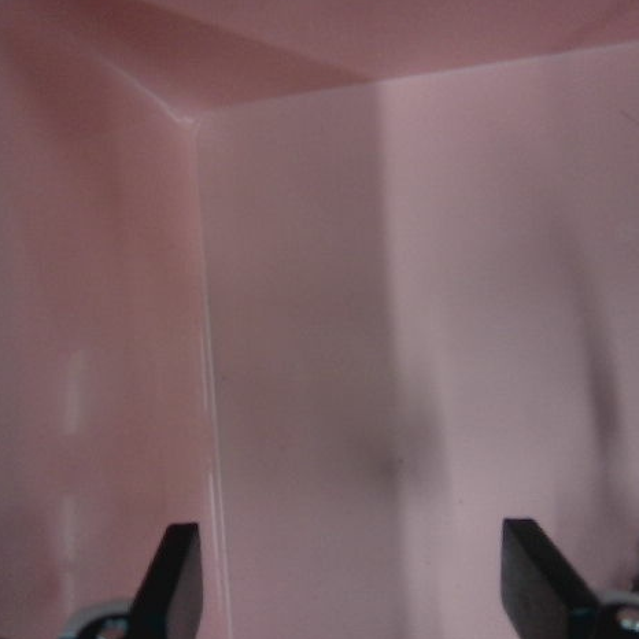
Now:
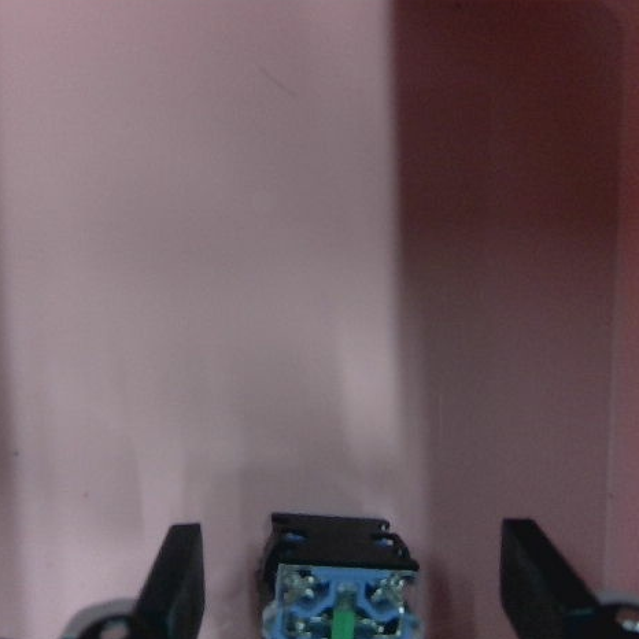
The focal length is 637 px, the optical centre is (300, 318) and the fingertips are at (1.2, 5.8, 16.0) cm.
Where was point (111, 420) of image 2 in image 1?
[483, 436]
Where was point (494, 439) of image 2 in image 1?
out of view
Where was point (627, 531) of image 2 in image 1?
out of view
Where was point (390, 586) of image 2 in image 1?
out of view
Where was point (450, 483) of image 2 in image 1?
out of view
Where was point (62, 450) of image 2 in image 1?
[439, 460]
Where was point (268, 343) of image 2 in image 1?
[636, 367]
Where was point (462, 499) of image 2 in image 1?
out of view
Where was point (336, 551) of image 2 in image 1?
out of view
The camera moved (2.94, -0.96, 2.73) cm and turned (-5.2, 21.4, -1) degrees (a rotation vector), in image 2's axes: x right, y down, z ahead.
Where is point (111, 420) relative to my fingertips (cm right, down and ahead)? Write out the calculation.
Match in image 1: (483, 436)
Lens distortion: small
Corrected for the turn = (483, 436) rotated by (5.2, -21.4, 1) degrees = (238, 374)
Shift in x = 238 - 111 = 127 px
Pixels from centre = 238 - 300 = -62 px
Depth = (focal length × move right - pixels from centre × move ahead) / shift = (637 × 2.94 - (-62) × 2.73) / 127 = (1872.78 - (-169.26)) / 127 = 2042.04 / 127 = 16.1 cm
Right of the camera = (x - centre x) × depth / focal length = (111 - 300) × 16.1 / 637 = -4.8 cm
Down from the camera = (y - centre y) × depth / focal length = (420 - 318) × 16.1 / 637 = 2.6 cm
From the fingertips = (right, down, depth) - fingertips = (-4.8, 2.6, 16.1) - (1.2, 5.8, 16.0) = (-6.0, -3.2, 0.1) cm
Between the fingers? no
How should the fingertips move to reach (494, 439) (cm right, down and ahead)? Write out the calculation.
Match in image 1: out of view, so can't triangulate
Estimated depth ≈ 17.1 cm
Right of the camera = (x - centre x) × depth / focal length = (494 - 300) × 17.1 / 637 = 5.2 cm
Down from the camera = (y - centre y) × depth / focal length = (439 - 318) × 17.1 / 637 = 3.2 cm
From the fingertips = (right, down, depth) - fingertips = (5.2, 3.2, 17.1) - (1.2, 5.8, 16.0) = (4.0, -2.6, 1.1) cm
Between the fingers? no
